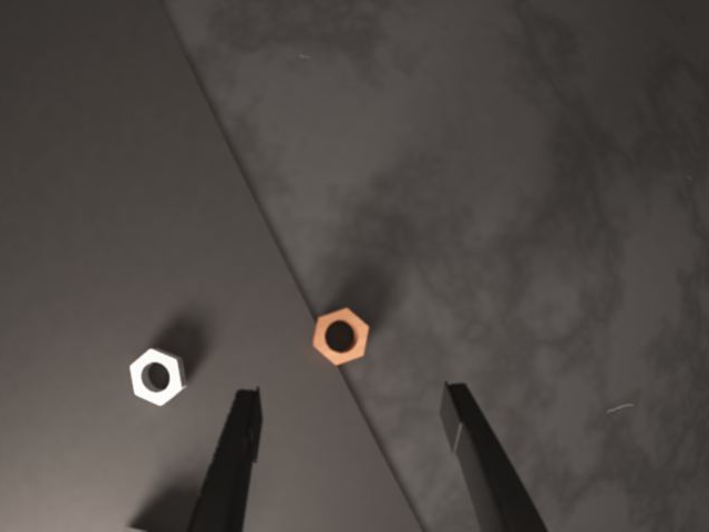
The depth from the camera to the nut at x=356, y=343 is 0.17 metres.
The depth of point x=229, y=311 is 0.18 metres.
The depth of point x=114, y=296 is 0.17 metres.
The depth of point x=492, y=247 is 0.20 metres.
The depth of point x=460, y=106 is 0.20 metres.
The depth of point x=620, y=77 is 0.22 metres.
